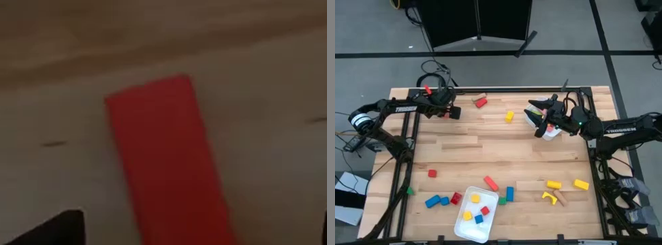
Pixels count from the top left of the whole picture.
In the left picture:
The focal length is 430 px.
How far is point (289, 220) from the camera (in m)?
0.125
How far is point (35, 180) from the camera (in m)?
0.132
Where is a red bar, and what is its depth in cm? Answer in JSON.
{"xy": [181, 220], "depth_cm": 12.1}
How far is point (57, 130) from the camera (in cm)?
13.3
